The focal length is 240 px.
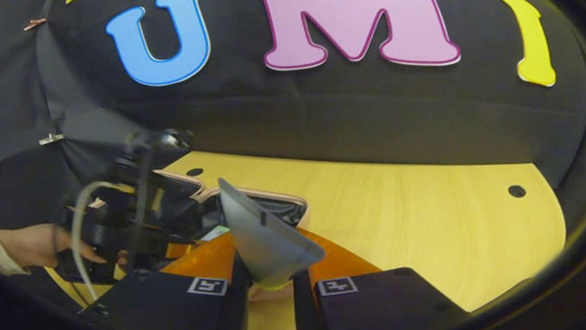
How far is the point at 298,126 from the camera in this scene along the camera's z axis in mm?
521

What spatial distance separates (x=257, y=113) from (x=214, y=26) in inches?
9.67

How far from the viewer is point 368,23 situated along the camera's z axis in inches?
12.28

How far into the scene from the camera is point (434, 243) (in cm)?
33.2

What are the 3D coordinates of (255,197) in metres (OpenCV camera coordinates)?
(-0.072, 0.072, 0.437)

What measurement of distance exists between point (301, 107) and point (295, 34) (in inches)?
6.98

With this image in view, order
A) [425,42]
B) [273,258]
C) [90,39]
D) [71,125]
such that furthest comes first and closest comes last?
1. [71,125]
2. [90,39]
3. [425,42]
4. [273,258]

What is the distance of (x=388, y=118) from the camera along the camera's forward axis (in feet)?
1.468

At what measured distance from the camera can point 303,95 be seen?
45.2cm

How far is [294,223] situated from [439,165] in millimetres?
411

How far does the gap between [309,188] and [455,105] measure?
39.2 cm

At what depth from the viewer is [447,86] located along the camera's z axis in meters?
0.356

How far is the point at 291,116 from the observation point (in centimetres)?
50.0

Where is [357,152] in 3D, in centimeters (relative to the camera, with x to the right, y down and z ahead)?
(16.0, -3.1, 54.4)

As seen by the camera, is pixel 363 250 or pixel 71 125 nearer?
pixel 363 250

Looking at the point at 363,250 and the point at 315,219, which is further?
the point at 315,219

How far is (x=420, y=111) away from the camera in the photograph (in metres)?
0.414

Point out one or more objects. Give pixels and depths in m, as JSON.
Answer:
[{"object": "grey tube", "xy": [266, 237], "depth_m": 0.083}]
